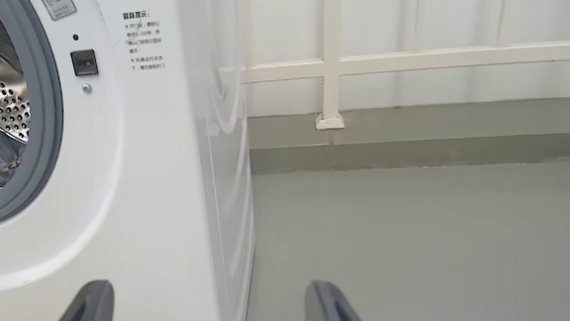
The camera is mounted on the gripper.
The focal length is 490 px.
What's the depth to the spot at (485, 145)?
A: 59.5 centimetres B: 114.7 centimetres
B
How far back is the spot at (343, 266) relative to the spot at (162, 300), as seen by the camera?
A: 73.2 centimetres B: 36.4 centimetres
B
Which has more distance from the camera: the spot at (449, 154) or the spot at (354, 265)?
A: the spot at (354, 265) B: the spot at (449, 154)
B
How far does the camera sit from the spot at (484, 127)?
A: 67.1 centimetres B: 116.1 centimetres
B
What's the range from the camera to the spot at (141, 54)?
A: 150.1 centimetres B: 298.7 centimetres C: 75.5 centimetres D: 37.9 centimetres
D
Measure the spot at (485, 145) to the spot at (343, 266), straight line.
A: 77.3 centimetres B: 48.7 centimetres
B
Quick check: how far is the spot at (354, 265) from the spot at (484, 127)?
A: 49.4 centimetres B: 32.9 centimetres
A
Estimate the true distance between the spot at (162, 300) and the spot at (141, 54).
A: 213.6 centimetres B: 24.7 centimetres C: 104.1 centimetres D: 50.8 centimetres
B
